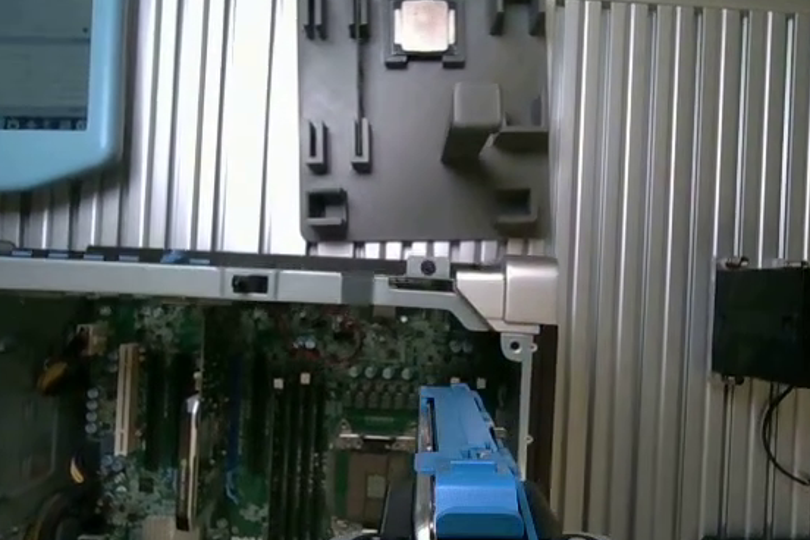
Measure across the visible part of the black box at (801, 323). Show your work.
True size ≈ 8.0 cm
Opposite edges: (801, 267), (801, 386)
Apparent size = 386 - 267 = 119 px
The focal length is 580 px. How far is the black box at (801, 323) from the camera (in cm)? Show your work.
Distance = focal length · true size / apparent size = 580 · 8.0 / 119 = 39.0 cm
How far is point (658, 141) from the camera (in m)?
0.489
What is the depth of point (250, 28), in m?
0.481
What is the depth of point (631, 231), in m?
0.487
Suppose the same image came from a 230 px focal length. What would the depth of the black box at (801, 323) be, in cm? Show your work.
Distance = focal length · true size / apparent size = 230 · 8.0 / 119 = 15.5 cm
